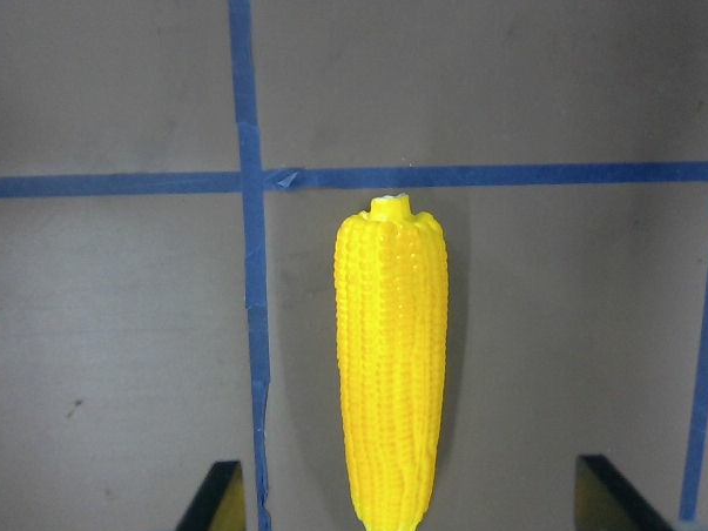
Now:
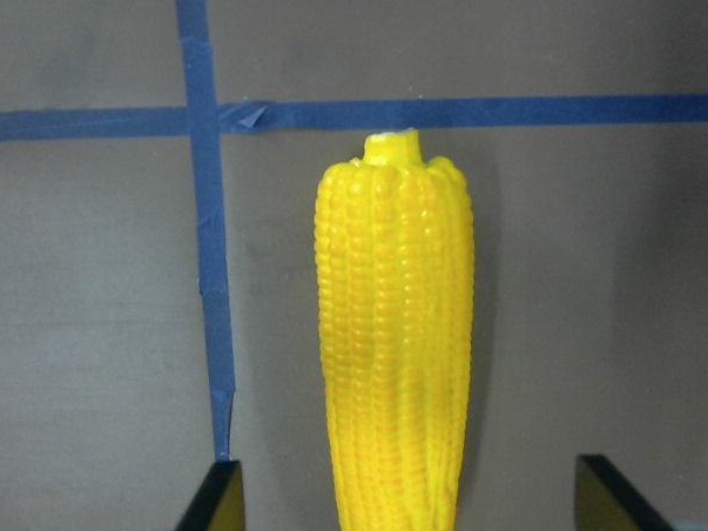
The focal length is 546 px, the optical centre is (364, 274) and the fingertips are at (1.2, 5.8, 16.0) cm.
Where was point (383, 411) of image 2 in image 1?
[382, 393]
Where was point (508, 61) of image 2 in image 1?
[475, 140]
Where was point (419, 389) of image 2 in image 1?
[408, 377]
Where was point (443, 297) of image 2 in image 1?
[425, 313]
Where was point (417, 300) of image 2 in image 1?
[407, 314]
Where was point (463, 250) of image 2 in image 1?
[439, 280]
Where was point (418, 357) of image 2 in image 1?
[408, 354]
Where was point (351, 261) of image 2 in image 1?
[361, 287]
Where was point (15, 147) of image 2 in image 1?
[114, 199]
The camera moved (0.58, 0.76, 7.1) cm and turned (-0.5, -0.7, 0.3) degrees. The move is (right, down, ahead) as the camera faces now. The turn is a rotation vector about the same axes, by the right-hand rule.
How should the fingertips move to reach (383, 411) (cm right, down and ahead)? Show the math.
Match in image 1: (382, 393)
Lens distortion: small
Corrected for the turn = (382, 393) rotated by (0.5, 0.7, -0.3) degrees = (389, 388)
Parallax in y = 388 − 411 = -23 px
Pixels from centre = 388 − 274 = 114 px
Depth = (focal length × move down − pixels from centre × move ahead) ÷ parallax = (546 × 0.76 − 114 × 7.1) ÷ (-23) = (414.96 − 809.4) ÷ (-23) = -394.44 ÷ (-23) = 17.1 cm
Right of the camera = (x − centre x) × depth ÷ focal length = (383 − 364) × 17.1 ÷ 546 = 0.6 cm
Down from the camera = (y − centre y) × depth ÷ focal length = (411 − 274) × 17.1 ÷ 546 = 4.3 cm
From the fingertips = (right, down, depth) − fingertips = (0.6, 4.3, 17.1) − (1.2, 5.8, 16.0) = (-0.6, -1.5, 1.1) cm
Between the fingers? maybe
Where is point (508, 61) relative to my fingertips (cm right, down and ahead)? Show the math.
Match in image 1: (475, 140)
Lens distortion: small
Corrected for the turn = (475, 140) rotated by (0.5, 0.7, -0.3) degrees = (481, 134)
Parallax in y = 134 − 61 = 73 px
Pixels from centre = 134 − 274 = -140 px
Depth = (focal length × move down − pixels from centre × move ahead) ÷ parallax = (546 × 0.76 − (-140) × 7.1) ÷ 73 = (414.96 − (-994)) ÷ 73 = 1408.96 ÷ 73 = 19.3 cm
Right of the camera = (x − centre x) × depth ÷ focal length = (508 − 364) × 19.3 ÷ 546 = 5.1 cm
Down from the camera = (y − centre y) × depth ÷ focal length = (61 − 274) × 19.3 ÷ 546 = -7.5 cm
From the fingertips = (right, down, depth) − fingertips = (5.1, -7.5, 19.3) − (1.2, 5.8, 16.0) = (3.9, -13.3, 3.3) cm
Between the fingers? no
